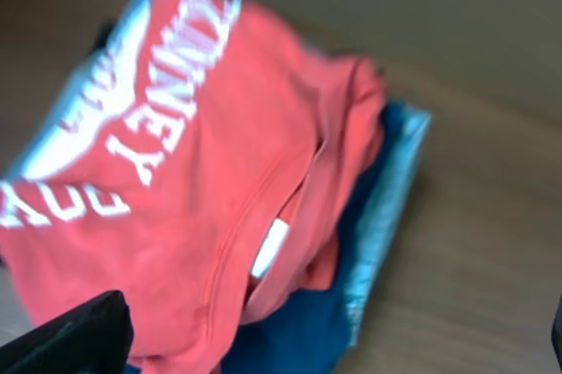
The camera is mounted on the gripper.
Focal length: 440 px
Relative to my fingers, the red cloth near [235, 132] is on my left.
From the lens, the red cloth near [235, 132] is about 27.3 cm away.
